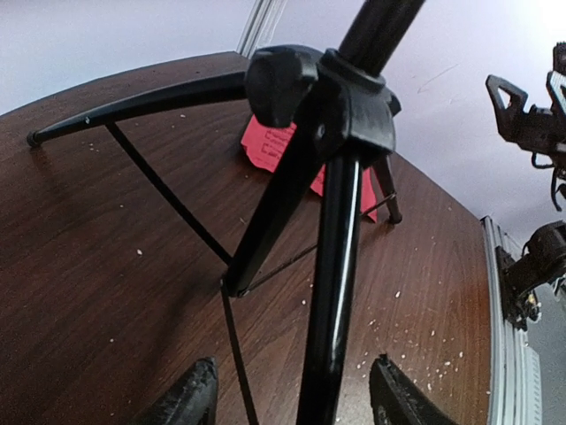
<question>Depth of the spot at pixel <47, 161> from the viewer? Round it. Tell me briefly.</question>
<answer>Maybe 23 centimetres.</answer>
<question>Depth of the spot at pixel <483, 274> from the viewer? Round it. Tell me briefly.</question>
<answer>Maybe 44 centimetres.</answer>
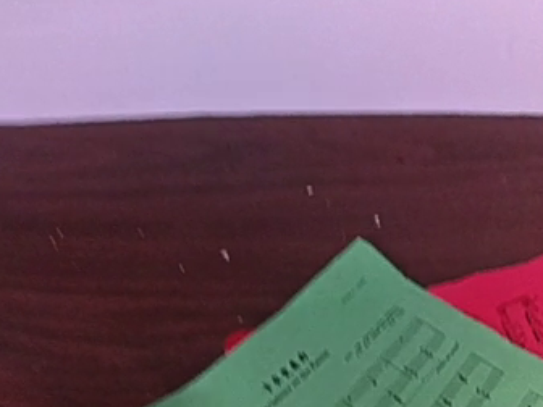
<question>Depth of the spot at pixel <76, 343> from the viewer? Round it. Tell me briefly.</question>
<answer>Maybe 34 centimetres.</answer>
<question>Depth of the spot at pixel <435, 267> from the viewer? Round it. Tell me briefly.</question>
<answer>Maybe 36 centimetres.</answer>
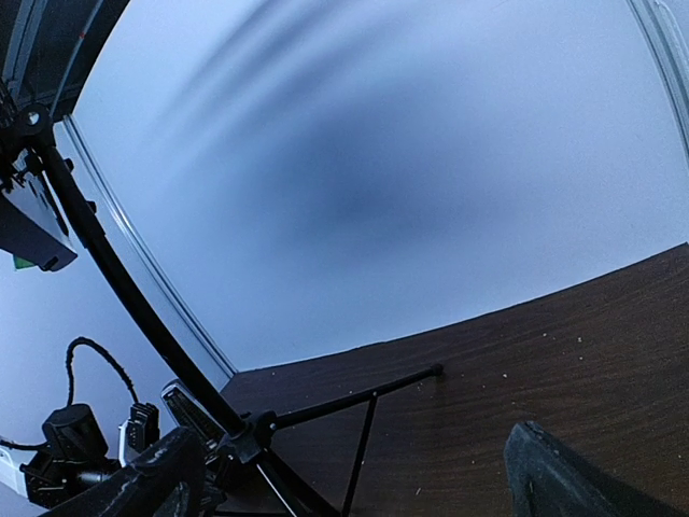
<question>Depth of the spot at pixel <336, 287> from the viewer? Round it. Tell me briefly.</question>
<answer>Maybe 72 centimetres.</answer>
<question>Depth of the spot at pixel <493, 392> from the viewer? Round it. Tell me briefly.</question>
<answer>Maybe 43 centimetres.</answer>
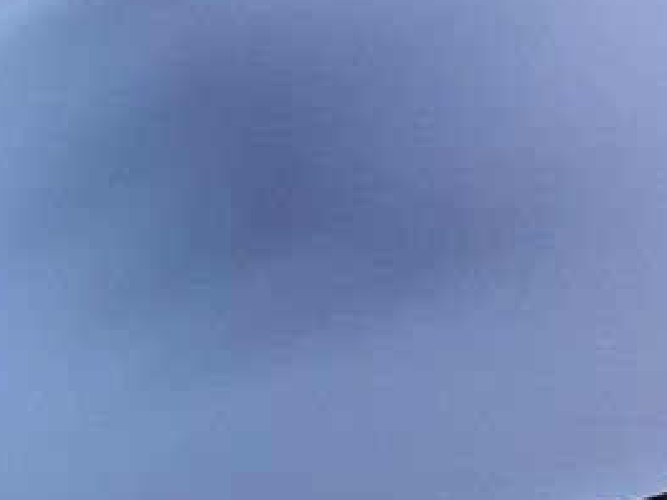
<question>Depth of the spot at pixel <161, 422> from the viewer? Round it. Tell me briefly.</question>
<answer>Maybe 72 centimetres.</answer>
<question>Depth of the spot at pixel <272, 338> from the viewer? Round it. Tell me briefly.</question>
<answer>Maybe 65 centimetres.</answer>
